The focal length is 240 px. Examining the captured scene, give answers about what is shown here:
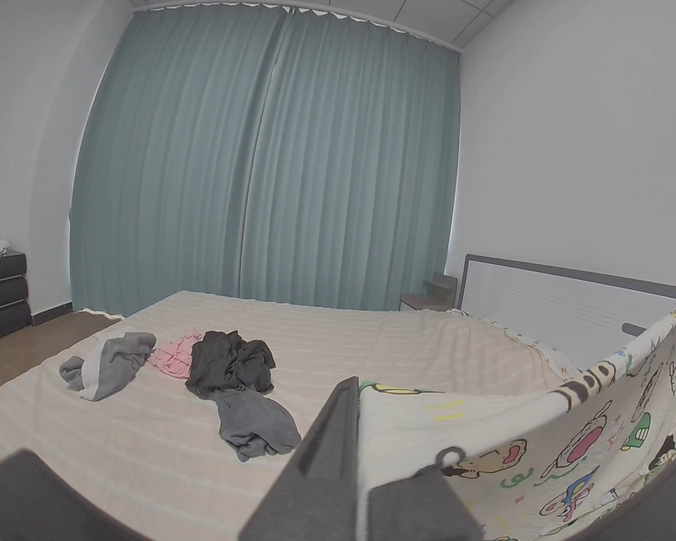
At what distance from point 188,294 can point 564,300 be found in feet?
6.82

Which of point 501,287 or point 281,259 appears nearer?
point 501,287

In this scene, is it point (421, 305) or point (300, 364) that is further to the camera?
point (421, 305)

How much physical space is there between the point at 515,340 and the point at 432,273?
1.14m

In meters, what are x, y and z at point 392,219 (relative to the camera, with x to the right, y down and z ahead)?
(0.427, -0.407, 1.867)

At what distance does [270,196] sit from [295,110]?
69.9 cm

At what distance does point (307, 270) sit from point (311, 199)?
21.10 inches

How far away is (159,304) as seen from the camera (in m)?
1.17

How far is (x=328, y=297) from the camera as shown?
6.211 ft

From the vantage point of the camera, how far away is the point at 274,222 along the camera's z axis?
1742 millimetres

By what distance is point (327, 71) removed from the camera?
1599 mm

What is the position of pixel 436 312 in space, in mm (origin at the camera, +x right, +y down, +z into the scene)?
(649, 288, 1528)

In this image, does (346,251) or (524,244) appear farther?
(346,251)

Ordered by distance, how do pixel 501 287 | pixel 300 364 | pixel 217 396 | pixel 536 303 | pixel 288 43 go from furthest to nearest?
pixel 288 43
pixel 501 287
pixel 536 303
pixel 300 364
pixel 217 396

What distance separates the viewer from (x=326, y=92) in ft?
5.35

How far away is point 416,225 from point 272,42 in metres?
1.98

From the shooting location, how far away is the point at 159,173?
5.124ft

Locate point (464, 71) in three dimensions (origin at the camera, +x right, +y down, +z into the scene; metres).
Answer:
(1.162, -1.881, 1.672)

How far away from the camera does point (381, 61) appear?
5.359 feet

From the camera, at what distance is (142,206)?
5.192ft

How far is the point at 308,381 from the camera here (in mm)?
730

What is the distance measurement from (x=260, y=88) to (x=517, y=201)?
199.9 cm

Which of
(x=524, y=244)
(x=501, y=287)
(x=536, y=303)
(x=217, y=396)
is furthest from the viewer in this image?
(x=501, y=287)
